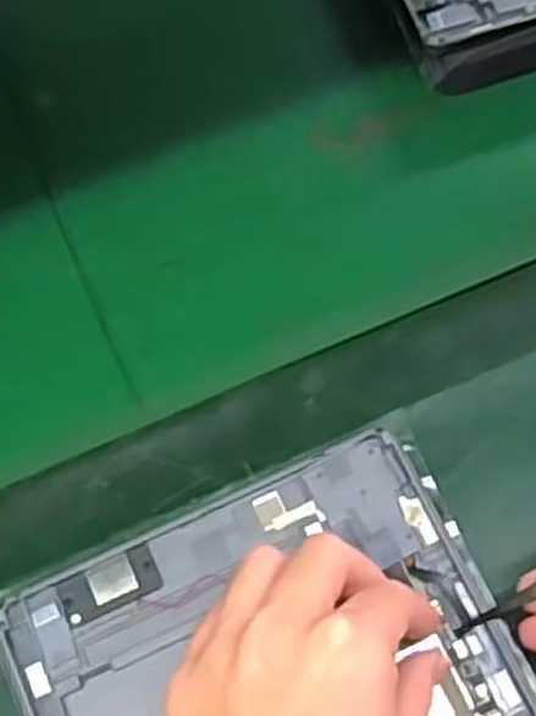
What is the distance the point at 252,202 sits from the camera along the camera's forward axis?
0.48 metres

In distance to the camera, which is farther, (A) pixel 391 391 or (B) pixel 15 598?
(A) pixel 391 391

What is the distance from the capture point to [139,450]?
408mm

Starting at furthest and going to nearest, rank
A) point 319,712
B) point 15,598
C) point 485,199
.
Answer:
point 485,199 > point 15,598 > point 319,712

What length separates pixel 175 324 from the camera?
44.9 cm

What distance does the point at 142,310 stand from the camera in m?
0.45

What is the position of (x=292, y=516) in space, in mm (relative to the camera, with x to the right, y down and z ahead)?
(10, 62, 369)

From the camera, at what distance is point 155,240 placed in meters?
0.47

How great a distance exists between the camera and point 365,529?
35.9cm

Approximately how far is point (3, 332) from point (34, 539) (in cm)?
10.9

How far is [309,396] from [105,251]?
0.422 feet

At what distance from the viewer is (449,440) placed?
40.1 cm

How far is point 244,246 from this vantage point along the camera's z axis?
467 mm

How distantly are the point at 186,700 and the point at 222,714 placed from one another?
1.9 cm

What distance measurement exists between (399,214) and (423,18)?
9.8cm

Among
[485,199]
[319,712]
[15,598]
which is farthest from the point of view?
[485,199]

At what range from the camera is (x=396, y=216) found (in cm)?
46.2

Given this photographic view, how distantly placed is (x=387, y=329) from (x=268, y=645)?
0.18 m

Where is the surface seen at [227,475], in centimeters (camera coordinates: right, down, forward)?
(-1.7, 5.0, 40.2)

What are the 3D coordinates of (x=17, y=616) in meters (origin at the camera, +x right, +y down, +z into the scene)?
(-0.093, 0.097, 0.359)

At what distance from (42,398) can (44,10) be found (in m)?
0.22

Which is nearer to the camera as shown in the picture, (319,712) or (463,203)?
(319,712)
